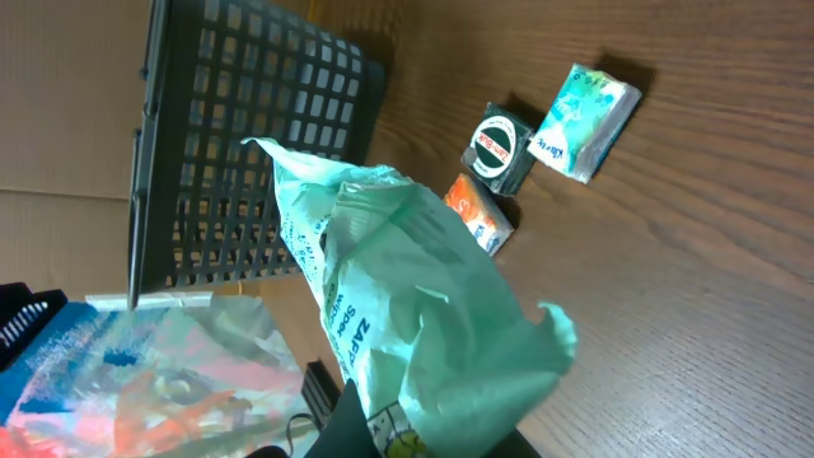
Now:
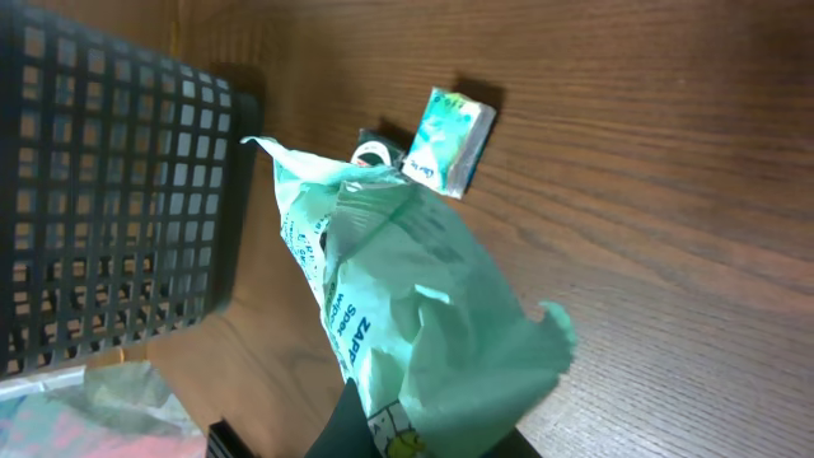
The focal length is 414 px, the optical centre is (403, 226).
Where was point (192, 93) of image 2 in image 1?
[329, 57]
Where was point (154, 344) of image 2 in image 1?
[266, 283]
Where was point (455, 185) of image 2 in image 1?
[584, 168]
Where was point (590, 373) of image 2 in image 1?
[712, 386]
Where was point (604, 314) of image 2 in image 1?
[741, 327]
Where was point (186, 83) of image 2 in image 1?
[323, 47]
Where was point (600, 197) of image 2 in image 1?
[759, 198]
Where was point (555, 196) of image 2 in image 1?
[700, 191]
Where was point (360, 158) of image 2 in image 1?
[483, 132]
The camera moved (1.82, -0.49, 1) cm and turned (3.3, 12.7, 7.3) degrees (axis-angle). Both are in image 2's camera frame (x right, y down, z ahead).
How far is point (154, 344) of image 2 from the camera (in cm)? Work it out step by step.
Match in image 1: (266, 283)
Lens distortion: small
Corrected for the turn = (266, 283) rotated by (-3.3, -12.7, -7.3) degrees = (163, 340)
Shift in x = 163 − 154 = 9 px, too small to triangulate
Depth by eye ≈ 82.7 cm
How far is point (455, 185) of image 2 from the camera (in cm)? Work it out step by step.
Match in image 1: (584, 168)
Lens distortion: small
Corrected for the turn = (584, 168) rotated by (-3.3, -12.7, -7.3) degrees = (476, 180)
Shift in x = 476 − 455 = 21 px
Pixels from centre = 476 − 403 = 73 px
Depth = (focal length × move right − pixels from centre × move ahead) / shift = (414 × 1.82 − 73 × 1) / 21 = (753.48 − 73) / 21 = 680.48 / 21 = 32.4 cm
